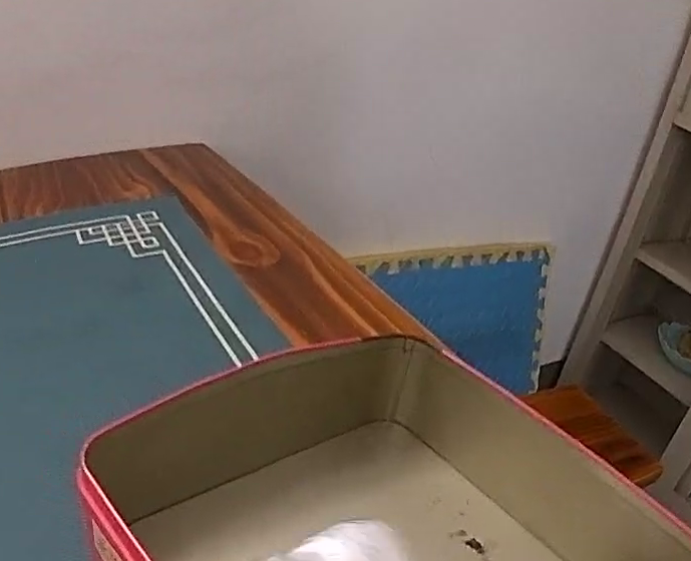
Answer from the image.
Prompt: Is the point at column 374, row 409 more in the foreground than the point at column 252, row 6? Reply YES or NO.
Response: YES

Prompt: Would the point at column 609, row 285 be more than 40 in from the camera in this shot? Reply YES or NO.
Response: YES

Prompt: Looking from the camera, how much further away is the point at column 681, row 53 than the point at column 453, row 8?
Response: Around 11.0 in deeper.

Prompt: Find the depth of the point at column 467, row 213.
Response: I'd estimate 41.8 in.

